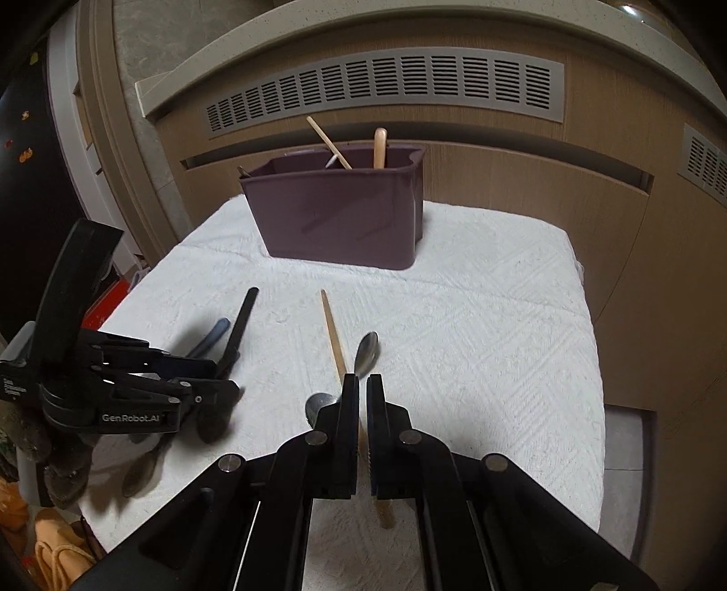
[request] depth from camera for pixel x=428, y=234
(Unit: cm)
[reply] around 31.8cm
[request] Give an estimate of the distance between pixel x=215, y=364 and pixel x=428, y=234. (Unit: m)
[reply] around 0.263m
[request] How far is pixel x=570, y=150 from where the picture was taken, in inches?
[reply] around 9.6in
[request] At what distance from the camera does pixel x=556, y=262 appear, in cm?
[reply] around 25.6cm
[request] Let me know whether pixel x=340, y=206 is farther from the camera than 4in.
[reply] yes
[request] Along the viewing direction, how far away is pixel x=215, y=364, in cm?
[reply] around 20.9cm
